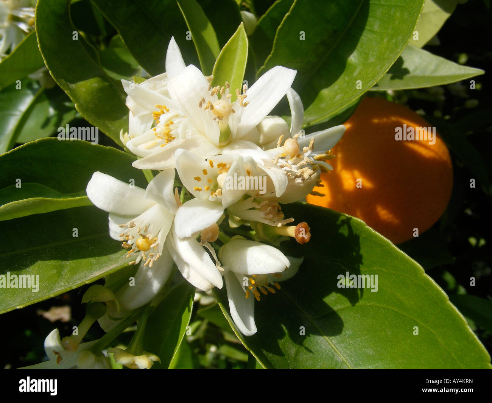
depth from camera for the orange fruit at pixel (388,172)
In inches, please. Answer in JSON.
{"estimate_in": 8.5}
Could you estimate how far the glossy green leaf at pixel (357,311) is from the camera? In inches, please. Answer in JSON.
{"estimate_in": 7.5}
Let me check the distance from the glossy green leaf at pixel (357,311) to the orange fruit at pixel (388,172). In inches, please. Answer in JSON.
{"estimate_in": 2.1}
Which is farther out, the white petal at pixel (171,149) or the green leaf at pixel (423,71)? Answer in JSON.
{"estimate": "green leaf"}
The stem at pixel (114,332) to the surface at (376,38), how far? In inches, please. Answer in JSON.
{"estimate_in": 4.7}
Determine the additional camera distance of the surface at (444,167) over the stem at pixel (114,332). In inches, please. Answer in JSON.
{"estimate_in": 1.4}
